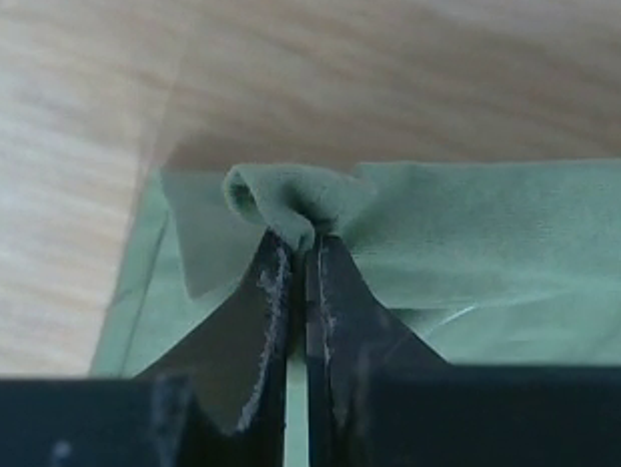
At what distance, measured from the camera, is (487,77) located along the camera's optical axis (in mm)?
235

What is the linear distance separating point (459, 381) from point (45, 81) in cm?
21.7

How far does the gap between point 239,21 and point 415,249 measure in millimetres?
85

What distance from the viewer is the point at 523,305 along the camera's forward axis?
0.841ft

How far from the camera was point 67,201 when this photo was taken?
0.791 feet

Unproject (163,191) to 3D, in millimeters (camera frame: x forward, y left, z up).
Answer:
(240, 45, 13)

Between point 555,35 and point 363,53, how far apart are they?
0.059m

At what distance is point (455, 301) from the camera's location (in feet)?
0.826

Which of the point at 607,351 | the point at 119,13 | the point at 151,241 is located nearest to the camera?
the point at 119,13

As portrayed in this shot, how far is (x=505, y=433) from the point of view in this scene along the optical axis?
0.110 ft

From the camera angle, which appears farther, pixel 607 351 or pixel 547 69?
pixel 607 351

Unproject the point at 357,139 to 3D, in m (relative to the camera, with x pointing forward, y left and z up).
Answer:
(0.239, -0.014, 0.029)

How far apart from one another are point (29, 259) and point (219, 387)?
18.4 cm

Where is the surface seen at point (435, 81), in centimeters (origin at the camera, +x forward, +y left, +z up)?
(23.5, -3.8, 4.6)

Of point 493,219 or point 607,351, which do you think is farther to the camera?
point 607,351

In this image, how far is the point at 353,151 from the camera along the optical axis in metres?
0.241

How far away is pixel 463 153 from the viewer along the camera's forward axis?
9.56 inches

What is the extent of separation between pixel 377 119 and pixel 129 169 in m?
0.077

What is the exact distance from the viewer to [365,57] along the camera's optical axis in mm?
231

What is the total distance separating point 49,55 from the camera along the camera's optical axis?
0.226 m

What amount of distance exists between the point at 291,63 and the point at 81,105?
2.50 inches

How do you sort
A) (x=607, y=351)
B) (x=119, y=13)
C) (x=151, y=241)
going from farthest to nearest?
(x=607, y=351)
(x=151, y=241)
(x=119, y=13)
